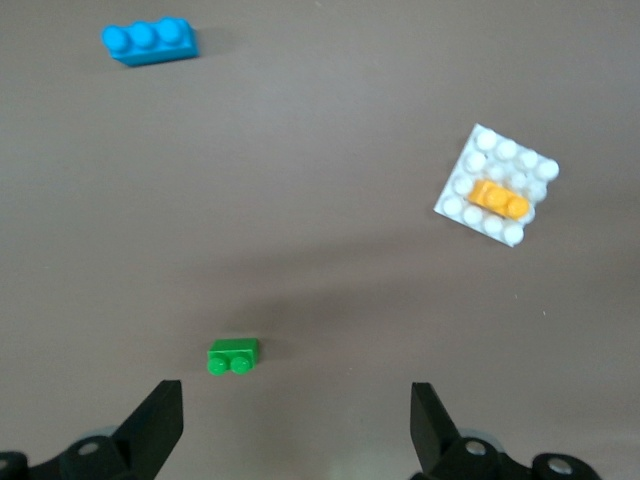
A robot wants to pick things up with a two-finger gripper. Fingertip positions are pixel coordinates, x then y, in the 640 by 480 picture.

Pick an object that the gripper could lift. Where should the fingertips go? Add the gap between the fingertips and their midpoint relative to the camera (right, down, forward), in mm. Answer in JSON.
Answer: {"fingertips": [[204, 356], [264, 349]], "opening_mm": 86, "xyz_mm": [-127, 155, 552]}

